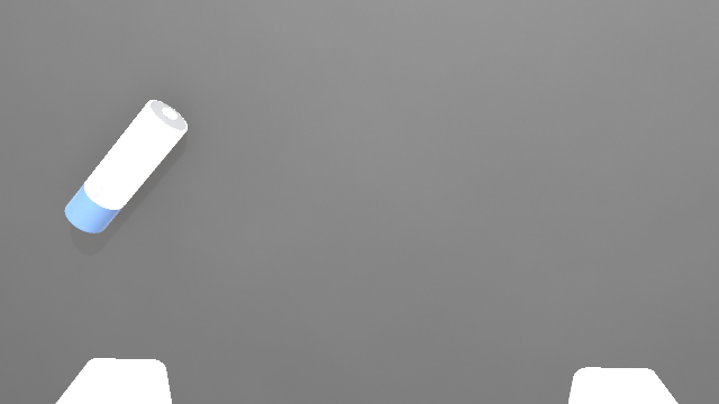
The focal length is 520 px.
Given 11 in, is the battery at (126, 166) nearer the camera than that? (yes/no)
yes

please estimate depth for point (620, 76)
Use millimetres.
That's 157 mm.

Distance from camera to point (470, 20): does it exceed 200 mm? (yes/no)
no

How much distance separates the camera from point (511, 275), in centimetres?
I'd estimate 18.2 cm.

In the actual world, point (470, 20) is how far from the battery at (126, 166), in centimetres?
My estimate is 11.6 cm.

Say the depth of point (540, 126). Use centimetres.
I'd estimate 16.4 cm.

